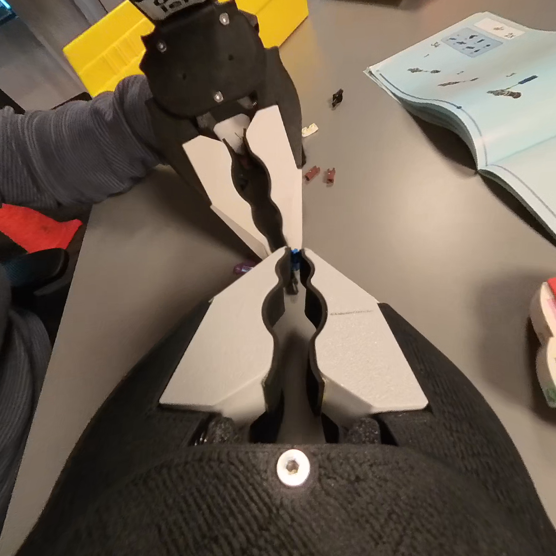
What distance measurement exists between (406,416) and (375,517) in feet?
0.076

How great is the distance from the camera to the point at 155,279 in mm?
246

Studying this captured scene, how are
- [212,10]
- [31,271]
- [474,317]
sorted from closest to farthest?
1. [474,317]
2. [212,10]
3. [31,271]

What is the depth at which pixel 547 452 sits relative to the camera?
0.105m

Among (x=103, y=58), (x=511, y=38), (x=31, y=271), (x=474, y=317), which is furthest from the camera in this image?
(x=31, y=271)

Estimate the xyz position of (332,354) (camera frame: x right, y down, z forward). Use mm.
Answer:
(15, 21, 76)

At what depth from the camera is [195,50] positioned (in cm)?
16.6

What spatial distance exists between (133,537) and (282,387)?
0.120 m

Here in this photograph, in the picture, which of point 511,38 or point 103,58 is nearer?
point 511,38

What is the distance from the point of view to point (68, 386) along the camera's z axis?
22.1 centimetres

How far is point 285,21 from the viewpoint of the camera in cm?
38.5

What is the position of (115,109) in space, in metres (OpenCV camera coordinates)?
(-0.147, -0.154, 0.263)

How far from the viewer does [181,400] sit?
0.068m

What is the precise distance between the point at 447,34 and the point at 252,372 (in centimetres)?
38.1

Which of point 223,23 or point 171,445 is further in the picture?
point 223,23

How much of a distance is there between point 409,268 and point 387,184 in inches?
2.98

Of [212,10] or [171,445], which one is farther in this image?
[212,10]

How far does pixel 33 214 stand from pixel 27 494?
1938 millimetres

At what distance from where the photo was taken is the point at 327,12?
1.313 feet

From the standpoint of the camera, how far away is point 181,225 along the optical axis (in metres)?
0.270

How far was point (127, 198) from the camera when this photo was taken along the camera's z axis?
33.3 cm

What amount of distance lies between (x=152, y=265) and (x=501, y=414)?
263mm

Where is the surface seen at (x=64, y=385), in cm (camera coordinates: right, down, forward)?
(-16.0, 8.1, 22.3)
